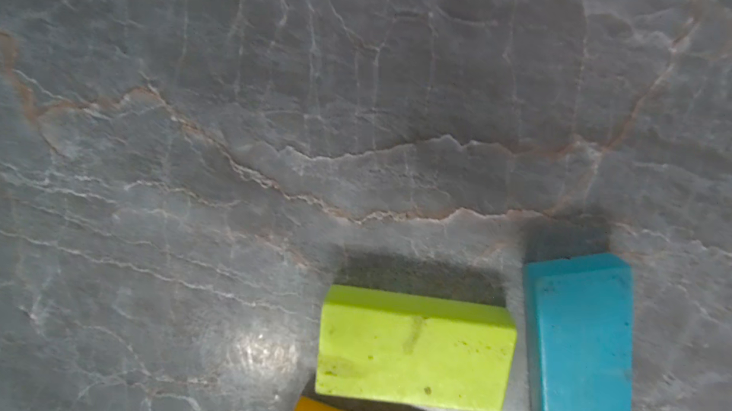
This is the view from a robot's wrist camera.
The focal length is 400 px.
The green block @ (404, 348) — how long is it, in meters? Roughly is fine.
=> 0.06 m
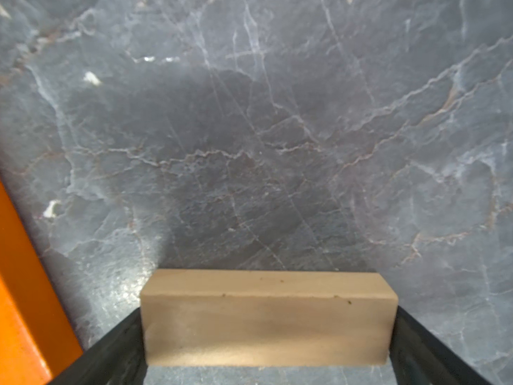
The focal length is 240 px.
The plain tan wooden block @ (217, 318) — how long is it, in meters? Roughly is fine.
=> 0.09 m
